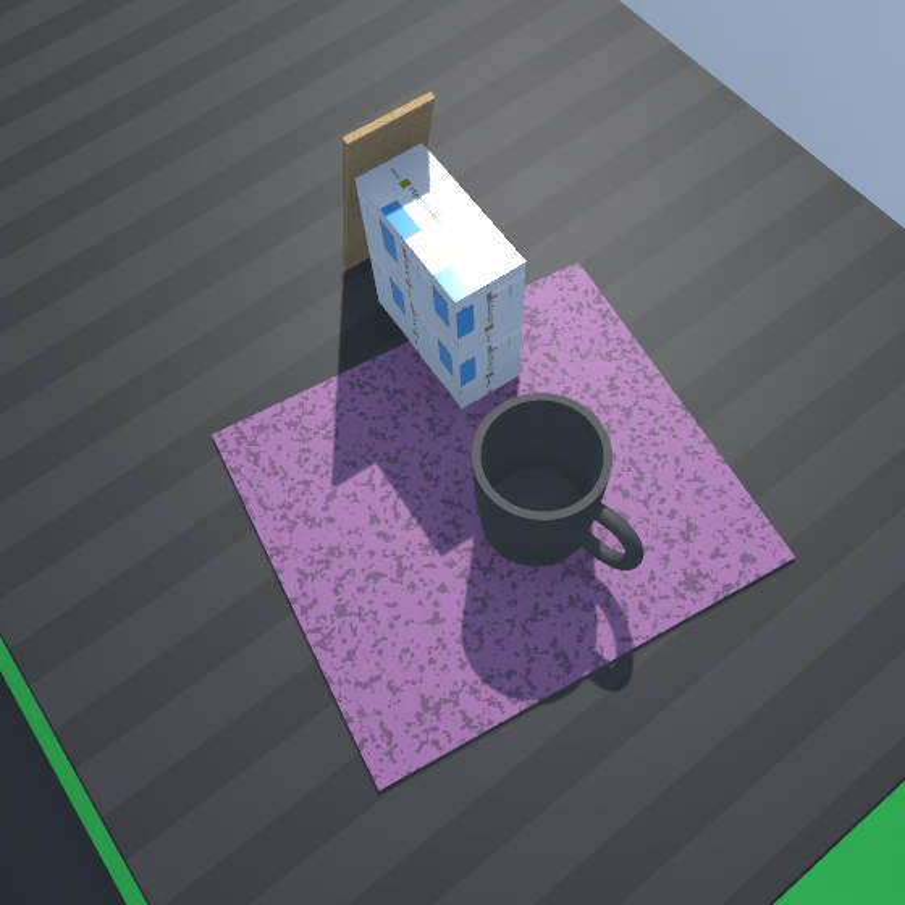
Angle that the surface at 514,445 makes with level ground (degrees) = 88
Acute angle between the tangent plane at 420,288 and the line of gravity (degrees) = 0
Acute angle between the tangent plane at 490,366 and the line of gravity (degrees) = 0
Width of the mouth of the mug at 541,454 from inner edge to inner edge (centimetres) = 6.6
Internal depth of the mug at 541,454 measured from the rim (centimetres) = 8.5
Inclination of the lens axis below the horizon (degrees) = 65
